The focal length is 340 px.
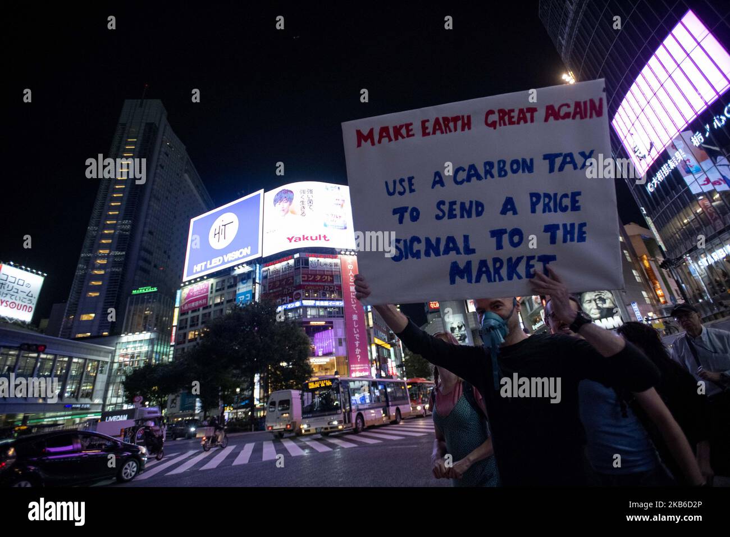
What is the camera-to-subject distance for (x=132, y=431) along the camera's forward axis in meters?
18.3

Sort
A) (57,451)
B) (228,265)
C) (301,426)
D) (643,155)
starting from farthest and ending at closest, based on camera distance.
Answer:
1. (228,265)
2. (643,155)
3. (301,426)
4. (57,451)

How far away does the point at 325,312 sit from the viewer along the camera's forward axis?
192ft

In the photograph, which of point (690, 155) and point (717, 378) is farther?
point (690, 155)

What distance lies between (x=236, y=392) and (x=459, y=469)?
48431 millimetres

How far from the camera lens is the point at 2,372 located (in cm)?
3462

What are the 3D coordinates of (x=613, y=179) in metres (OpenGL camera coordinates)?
(1.42, 0.51, -1.93)

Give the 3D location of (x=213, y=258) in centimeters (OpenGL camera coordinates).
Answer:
(-2709, 176, -6041)

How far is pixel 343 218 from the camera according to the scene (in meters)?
64.9

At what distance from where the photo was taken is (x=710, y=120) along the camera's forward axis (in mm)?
27469

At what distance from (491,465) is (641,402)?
1246mm

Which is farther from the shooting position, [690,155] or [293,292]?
[293,292]

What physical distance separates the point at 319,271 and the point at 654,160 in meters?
48.1

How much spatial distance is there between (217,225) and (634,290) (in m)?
69.0

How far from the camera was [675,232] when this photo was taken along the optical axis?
120 ft

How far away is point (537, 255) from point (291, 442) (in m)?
17.2

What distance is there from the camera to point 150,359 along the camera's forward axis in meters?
77.1

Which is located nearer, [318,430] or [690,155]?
[318,430]

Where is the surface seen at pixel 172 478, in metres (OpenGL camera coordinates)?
(-5.09, -5.55, -8.91)

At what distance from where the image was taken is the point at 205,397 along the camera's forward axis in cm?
3691

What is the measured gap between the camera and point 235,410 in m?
54.5

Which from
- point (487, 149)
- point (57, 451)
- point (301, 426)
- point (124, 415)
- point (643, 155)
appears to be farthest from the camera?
point (643, 155)

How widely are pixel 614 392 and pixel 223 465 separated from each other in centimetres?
1116
